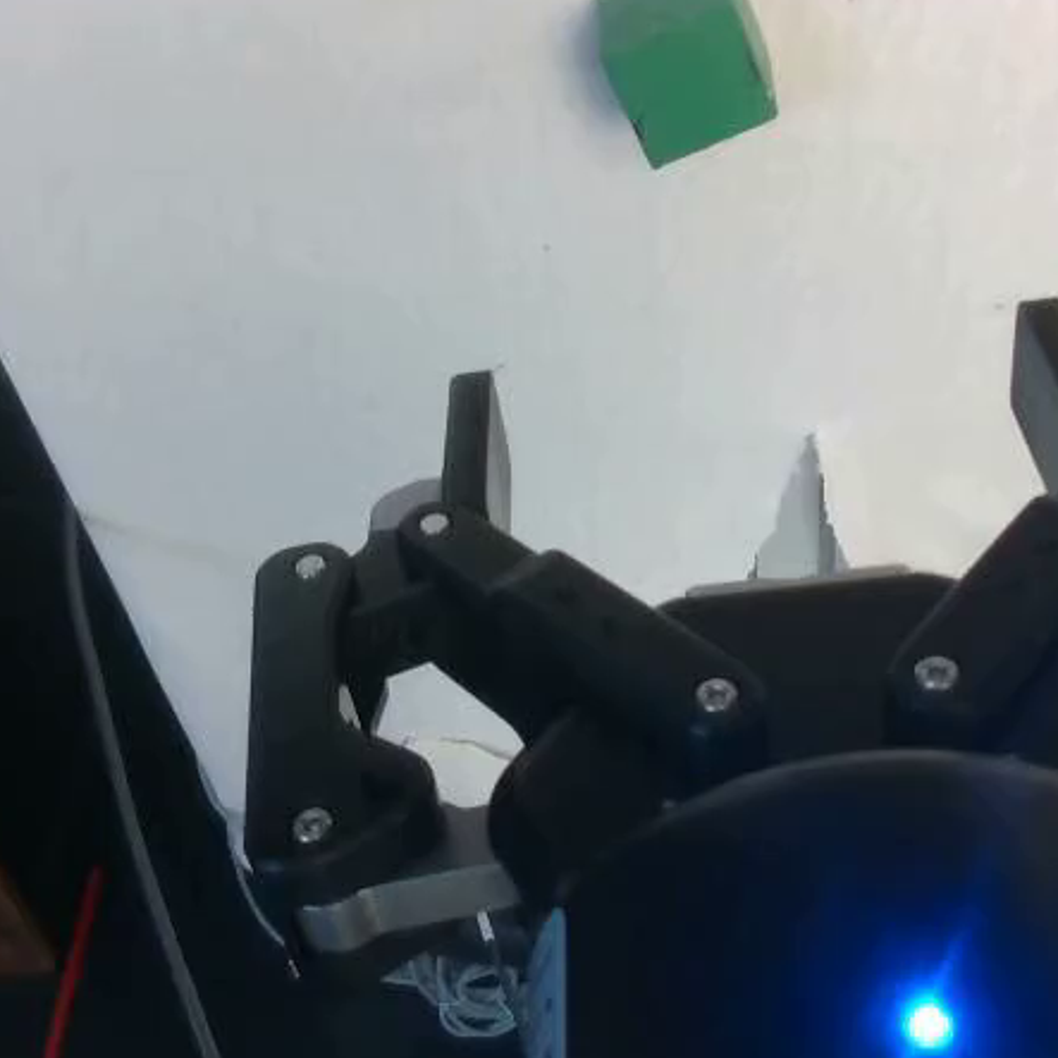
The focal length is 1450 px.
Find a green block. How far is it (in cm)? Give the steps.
Location: (681, 44)
Endpoints: (612, 82), (754, 26)
Apparent size = √((754 - 612)² + (82 - 26)²) = 153 px
Real size ≈ 5.2 cm
Depth = focal length × real size / apparent size = 1450 × 5.2 / 153 = 49.3 cm
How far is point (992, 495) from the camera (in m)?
0.717
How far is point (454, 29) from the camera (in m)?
0.552
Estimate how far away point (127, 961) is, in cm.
117.3
